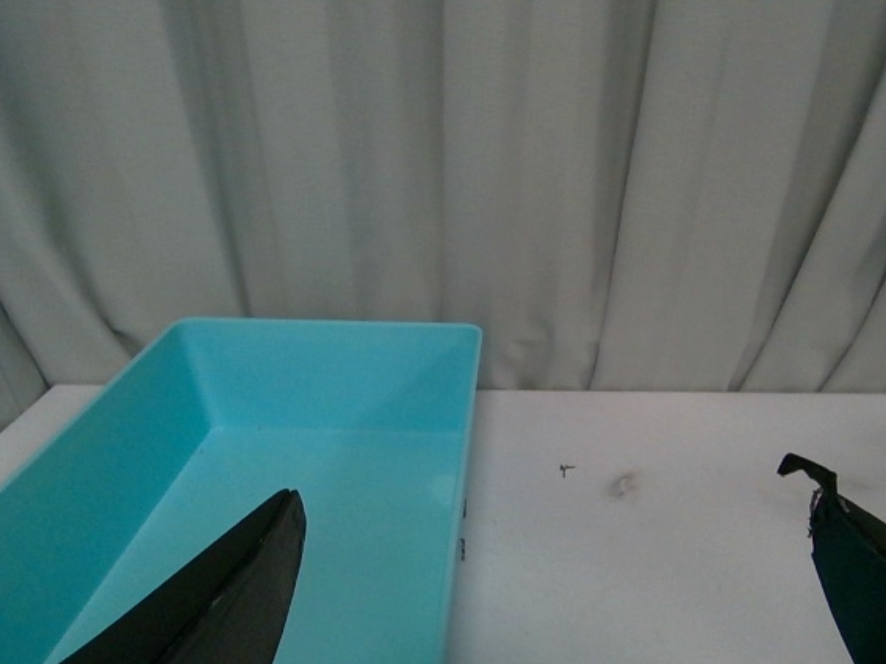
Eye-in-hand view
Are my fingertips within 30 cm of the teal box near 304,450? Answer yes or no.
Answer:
No
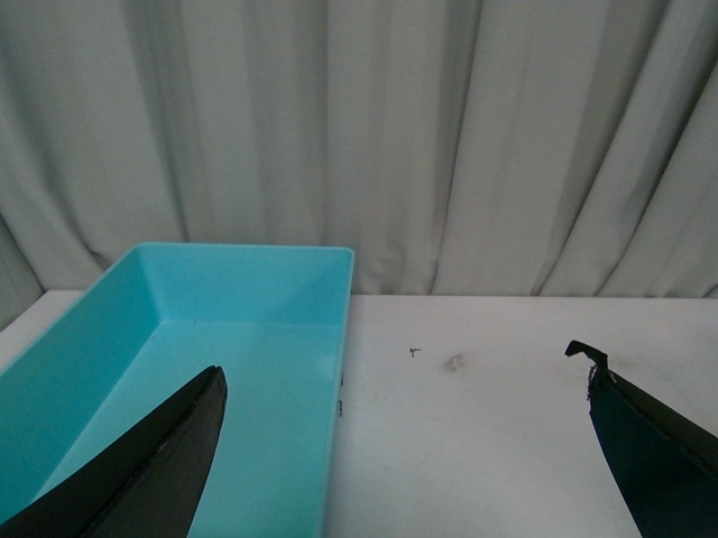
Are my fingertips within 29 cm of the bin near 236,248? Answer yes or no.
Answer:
No
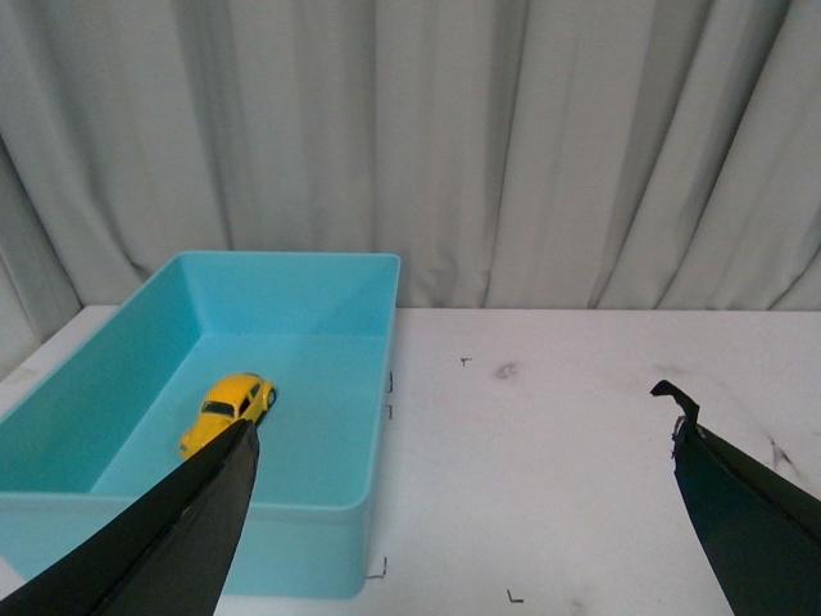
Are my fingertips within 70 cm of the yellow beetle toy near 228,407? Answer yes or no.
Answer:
Yes
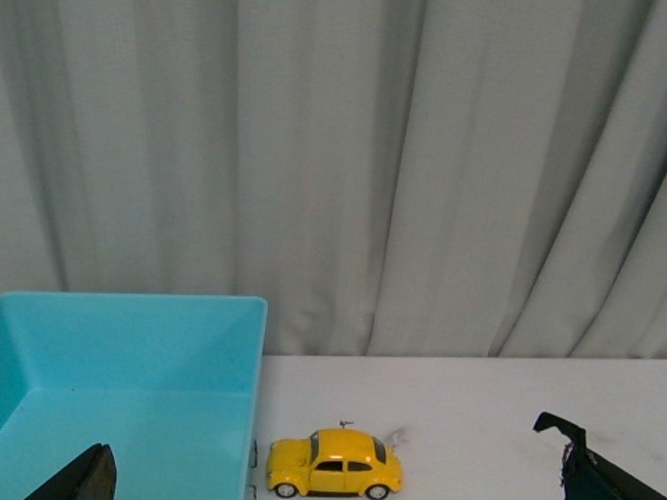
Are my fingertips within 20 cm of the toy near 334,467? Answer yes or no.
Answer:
No
